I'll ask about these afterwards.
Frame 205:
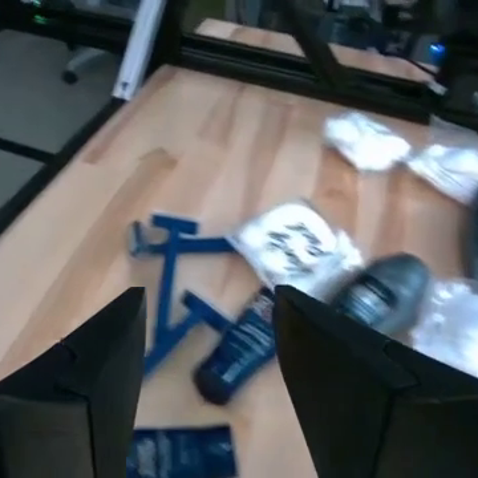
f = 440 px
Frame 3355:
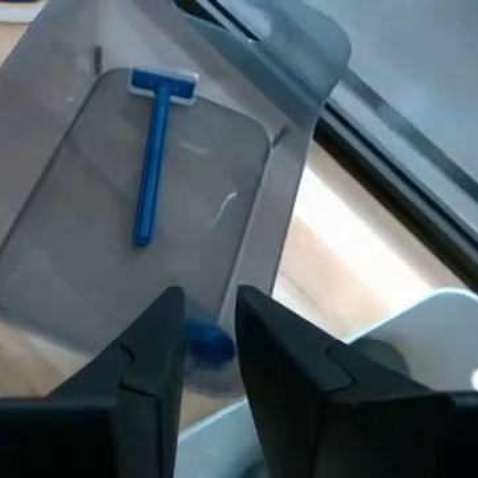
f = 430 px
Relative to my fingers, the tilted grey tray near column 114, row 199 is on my left.
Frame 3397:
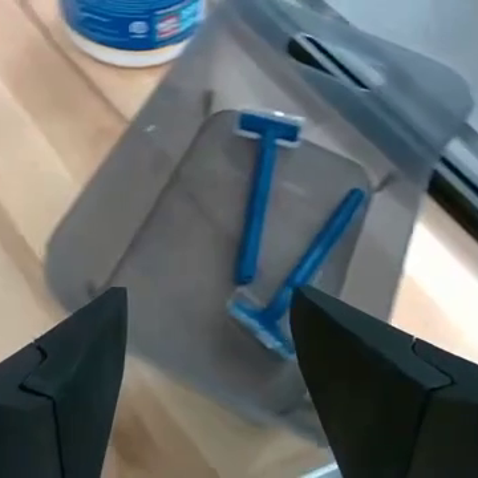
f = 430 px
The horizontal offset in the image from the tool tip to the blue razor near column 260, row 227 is 3.8 cm to the right.
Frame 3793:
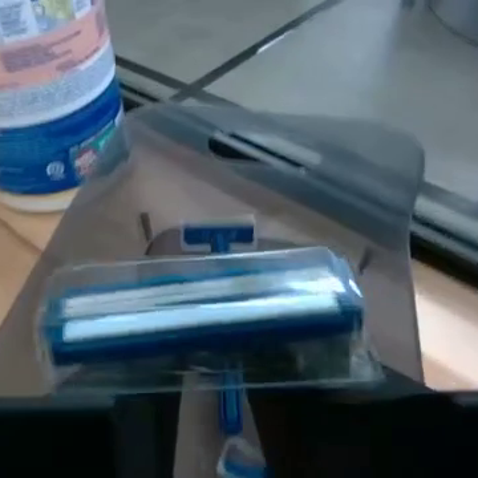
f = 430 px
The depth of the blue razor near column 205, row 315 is 5.2 cm.
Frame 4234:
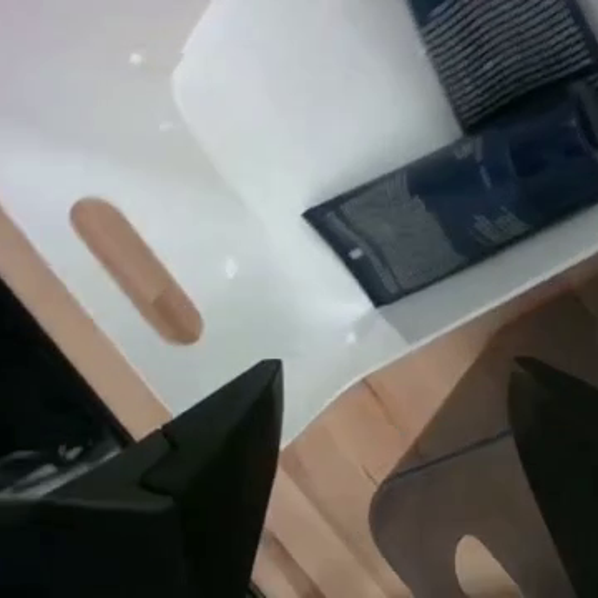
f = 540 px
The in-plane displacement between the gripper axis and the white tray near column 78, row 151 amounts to 10.0 cm to the left and 3.8 cm up.
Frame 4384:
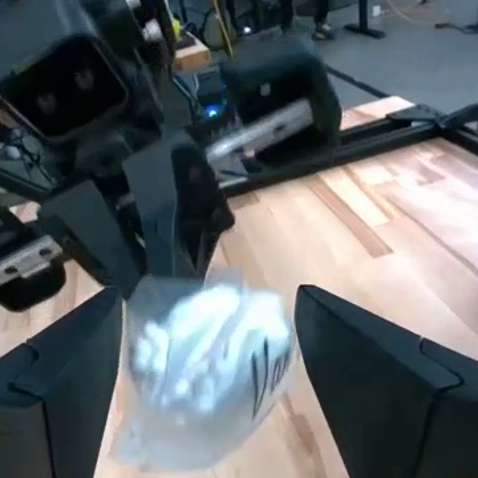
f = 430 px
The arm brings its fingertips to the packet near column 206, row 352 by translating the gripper 0.3 cm to the left, 0.7 cm down and 0.9 cm back.
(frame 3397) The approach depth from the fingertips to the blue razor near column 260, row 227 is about 14.0 cm.
